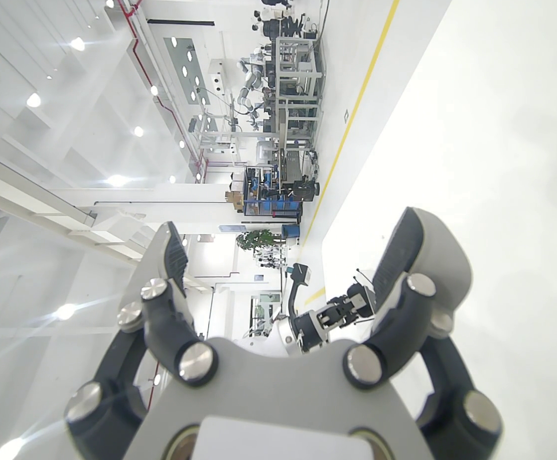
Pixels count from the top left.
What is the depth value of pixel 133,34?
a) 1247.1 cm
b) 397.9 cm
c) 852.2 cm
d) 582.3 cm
c
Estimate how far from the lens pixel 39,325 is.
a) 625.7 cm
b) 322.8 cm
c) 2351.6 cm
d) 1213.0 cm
a
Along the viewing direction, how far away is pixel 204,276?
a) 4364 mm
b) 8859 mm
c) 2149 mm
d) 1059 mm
b
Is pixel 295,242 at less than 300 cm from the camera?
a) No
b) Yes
a
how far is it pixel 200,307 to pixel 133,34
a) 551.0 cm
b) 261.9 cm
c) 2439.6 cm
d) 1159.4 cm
d
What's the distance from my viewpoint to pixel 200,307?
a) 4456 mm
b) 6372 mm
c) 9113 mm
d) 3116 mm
c
